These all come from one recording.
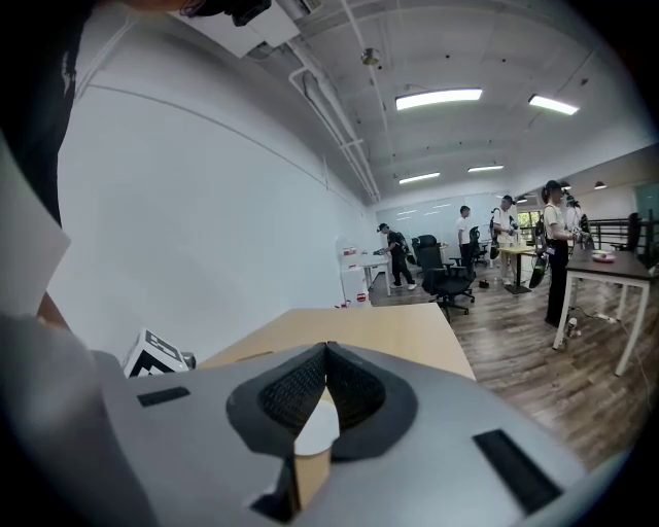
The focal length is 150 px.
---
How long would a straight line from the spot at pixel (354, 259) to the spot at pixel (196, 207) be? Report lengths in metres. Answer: Roughly 1.78m.
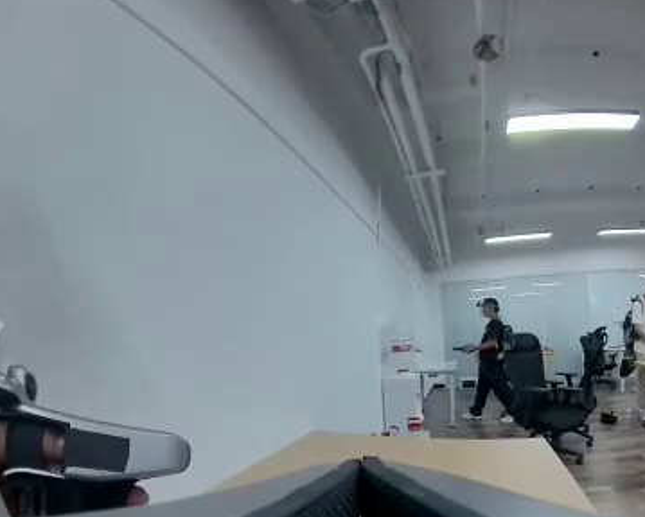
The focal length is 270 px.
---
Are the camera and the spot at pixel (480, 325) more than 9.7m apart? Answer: Nope.
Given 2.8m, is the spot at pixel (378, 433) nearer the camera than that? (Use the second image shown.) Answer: Yep.
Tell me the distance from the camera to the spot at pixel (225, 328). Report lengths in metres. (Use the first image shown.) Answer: Roughly 0.67m.
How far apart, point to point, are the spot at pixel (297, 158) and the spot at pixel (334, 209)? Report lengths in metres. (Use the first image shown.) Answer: Roughly 0.94m.
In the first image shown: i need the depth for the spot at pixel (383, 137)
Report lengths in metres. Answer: Roughly 2.82m.
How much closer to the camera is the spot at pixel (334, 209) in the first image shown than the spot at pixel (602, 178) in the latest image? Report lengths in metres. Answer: 0.72m.
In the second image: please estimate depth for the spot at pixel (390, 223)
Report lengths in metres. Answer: Roughly 2.91m.
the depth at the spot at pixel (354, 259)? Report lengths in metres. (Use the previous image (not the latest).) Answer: Roughly 2.07m.
